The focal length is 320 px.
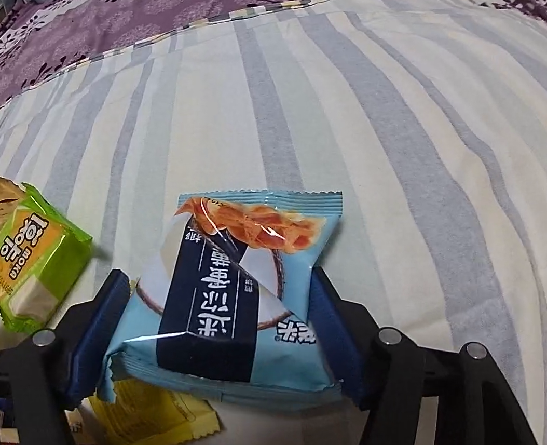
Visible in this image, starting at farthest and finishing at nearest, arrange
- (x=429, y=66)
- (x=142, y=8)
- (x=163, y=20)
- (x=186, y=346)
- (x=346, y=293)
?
(x=142, y=8), (x=163, y=20), (x=429, y=66), (x=346, y=293), (x=186, y=346)

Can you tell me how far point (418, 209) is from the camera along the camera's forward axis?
0.14 meters

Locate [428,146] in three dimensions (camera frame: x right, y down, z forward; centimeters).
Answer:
(8.5, -3.8, 15.4)

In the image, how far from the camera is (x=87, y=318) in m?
0.08

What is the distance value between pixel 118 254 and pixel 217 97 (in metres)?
0.13

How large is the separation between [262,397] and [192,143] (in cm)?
15.0

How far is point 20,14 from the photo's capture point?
0.77m

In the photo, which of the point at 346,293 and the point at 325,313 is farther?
the point at 346,293

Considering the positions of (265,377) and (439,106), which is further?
(439,106)

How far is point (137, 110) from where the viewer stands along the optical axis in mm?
221

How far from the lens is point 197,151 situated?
18.3 cm

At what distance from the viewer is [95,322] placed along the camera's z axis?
7.6cm

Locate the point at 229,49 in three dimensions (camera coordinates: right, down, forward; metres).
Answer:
(-0.035, -0.152, 0.251)

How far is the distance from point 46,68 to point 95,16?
19.1cm

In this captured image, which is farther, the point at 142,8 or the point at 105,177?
the point at 142,8

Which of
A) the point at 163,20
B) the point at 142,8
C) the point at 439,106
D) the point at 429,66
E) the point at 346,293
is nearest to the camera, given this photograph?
the point at 346,293

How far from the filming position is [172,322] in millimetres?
86

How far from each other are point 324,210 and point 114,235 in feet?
0.37

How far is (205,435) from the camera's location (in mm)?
105

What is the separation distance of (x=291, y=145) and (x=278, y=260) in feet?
0.26

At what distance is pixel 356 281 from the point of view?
5.03 inches

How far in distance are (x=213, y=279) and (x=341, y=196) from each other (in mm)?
68

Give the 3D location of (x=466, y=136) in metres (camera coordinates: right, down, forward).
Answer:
(0.111, -0.044, 0.152)
